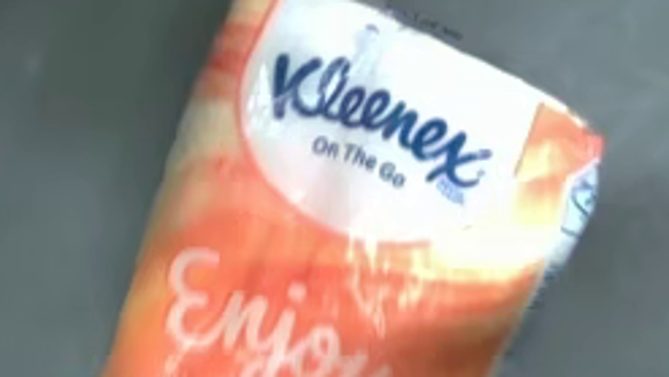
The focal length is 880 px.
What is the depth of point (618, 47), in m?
0.136
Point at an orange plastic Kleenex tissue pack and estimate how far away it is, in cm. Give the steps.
Position in the image: (348, 288)
Endpoints: (156, 208), (490, 376)
Size in the image = √((490 − 156)² + (376 − 208)²) = 374 px
Real size ≈ 4.9 cm
Depth = focal length × real size ÷ size in the image = 880 × 4.9 ÷ 374 = 11.5 cm
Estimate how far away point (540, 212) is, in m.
0.112
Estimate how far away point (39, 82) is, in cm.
14.7
